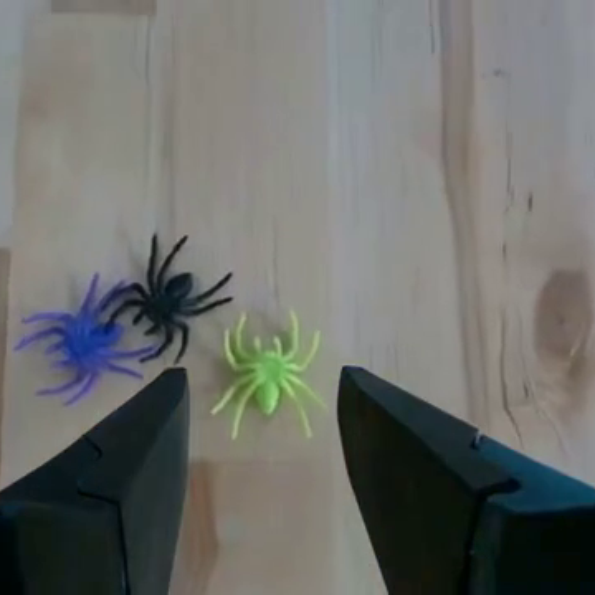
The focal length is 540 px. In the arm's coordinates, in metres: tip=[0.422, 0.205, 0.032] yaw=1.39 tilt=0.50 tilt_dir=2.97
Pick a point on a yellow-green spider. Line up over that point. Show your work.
Yellow-green spider: at (266, 366)
Where the gripper would land: (260, 385)
Gap right in the picture ~ 0.002 m
Gap up in the picture ~ 0.005 m
Picture right, in the arm's axes = (cos(yaw), sin(yaw)) = (cos(1.39), sin(1.39)) = (0.180, 0.984)
Picture up, in the arm's axes = (-sin(yaw), cos(yaw)) = (-0.984, 0.180)
Move = gap right * picture right + gap up * picture up = 0.002 * (0.180, 0.984) + 0.005 * (-0.984, 0.180) = (-0.005, 0.003) m
New position = tip + move = (0.422, 0.205) + (-0.005, 0.003) = (0.417, 0.208) m
Length of the move = sqrt((-0.005)**2 + 0.003**2) = 0.006 m
Lined up before moving (within 0.02 m)? 0.006 < 0.02, so yes
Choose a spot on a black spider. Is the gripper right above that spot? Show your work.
Black spider: at (164, 303)
Where the gripper would land: (260, 385)
Gap right in the picture ~ -0.025 m
Gap up in the picture ~ 0.022 m
Picture right, in the arm's axes = (cos(yaw), sin(yaw)) = (cos(1.39), sin(1.39)) = (0.180, 0.984)
Picture up, in the arm's axes = (-sin(yaw), cos(yaw)) = (-0.984, 0.180)
Move = gap right * picture right + gap up * picture up = -0.025 * (0.180, 0.984) + 0.022 * (-0.984, 0.180) = (-0.026, -0.021) m
New position = tip + move = (0.422, 0.205) + (-0.026, -0.021) = (0.396, 0.184) m
Length of the move = sqrt((-0.026)**2 + (-0.021)**2) = 0.033 m
Lined up (within 0.02 m)? 0.033 >= 0.02, so no
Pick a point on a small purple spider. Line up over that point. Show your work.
Small purple spider: at (90, 336)
Where the gripper would land: (260, 385)
Gap right in the picture ~ -0.046 m
Gap up in the picture ~ 0.013 m
Picture right, in the arm's axes = (cos(yaw), sin(yaw)) = (cos(1.39), sin(1.39)) = (0.180, 0.984)
Picture up, in the arm's axes = (-sin(yaw), cos(yaw)) = (-0.984, 0.180)
Move = gap right * picture right + gap up * picture up = -0.046 * (0.180, 0.984) + 0.013 * (-0.984, 0.180) = (-0.021, -0.043) m
New position = tip + move = (0.422, 0.205) + (-0.021, -0.043) = (0.401, 0.162) m
Length of the move = sqrt((-0.021)**2 + (-0.043)**2) = 0.048 m
Lined up before moving (within 0.02 m)? 0.048 >= 0.02, so no
